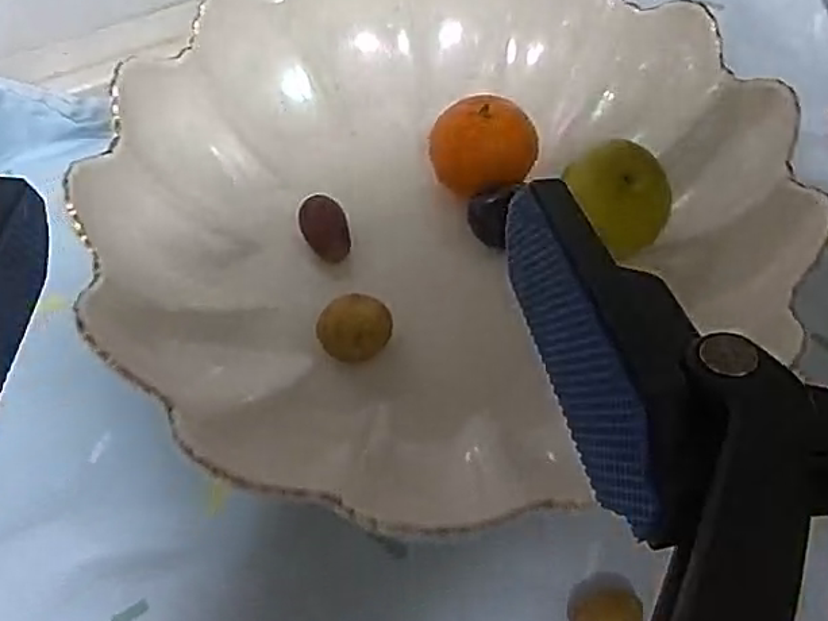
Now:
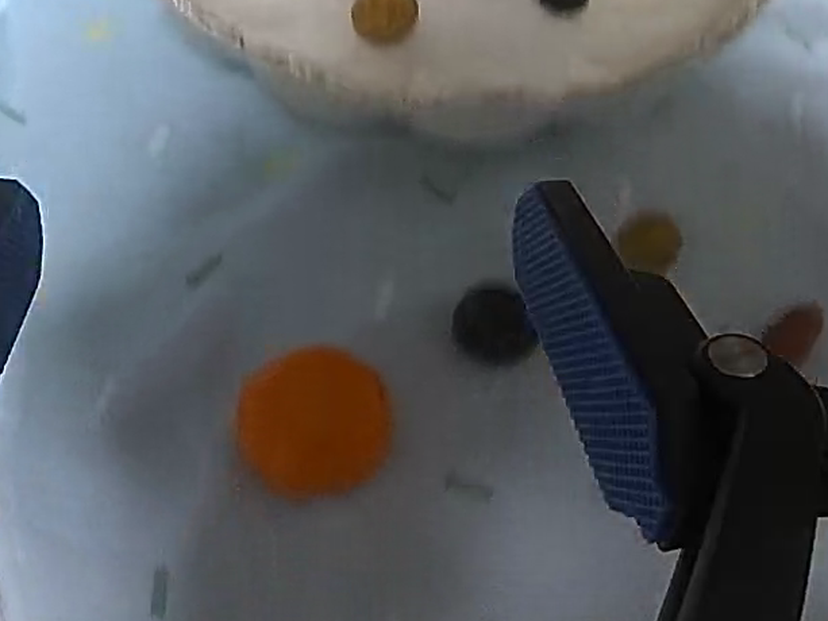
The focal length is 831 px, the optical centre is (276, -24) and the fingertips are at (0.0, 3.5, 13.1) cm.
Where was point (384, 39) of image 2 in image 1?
[351, 361]
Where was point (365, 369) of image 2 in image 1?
out of view
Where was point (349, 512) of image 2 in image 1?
out of view
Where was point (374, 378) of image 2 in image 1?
out of view
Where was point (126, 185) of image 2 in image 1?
[63, 491]
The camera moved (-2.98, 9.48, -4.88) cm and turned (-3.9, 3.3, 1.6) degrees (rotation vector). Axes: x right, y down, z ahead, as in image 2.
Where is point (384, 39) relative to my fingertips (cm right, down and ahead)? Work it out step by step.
Same point in image 1: (351, 361)
Lens distortion: too large to triangulate
Depth by eye ≈ 34.3 cm
Right of the camera = (x - centre x) · depth / focal length = (384 - 276) · 34.3 / 831 = 4.5 cm
Down from the camera = (y - centre y) · depth / focal length = (39 - (-24)) · 34.3 / 831 = 2.6 cm
From the fingertips = (right, down, depth) - fingertips = (4.5, 2.6, 34.3) - (0.0, 3.5, 13.1) = (4.5, -0.9, 21.2) cm
Is that point where the fingertips would close? no
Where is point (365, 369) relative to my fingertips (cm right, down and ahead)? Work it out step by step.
Same point in image 1: out of view, so can't triangulate
Depth by eye ≈ 21.5 cm
Right of the camera ≈ 2.5 cm
Down from the camera ≈ 11.1 cm
From the fingertips = (right, down, depth) - fingertips = (2.5, 11.1, 21.5) - (0.0, 3.5, 13.1) = (2.5, 7.6, 8.4) cm
Is that point where the fingertips would close? no
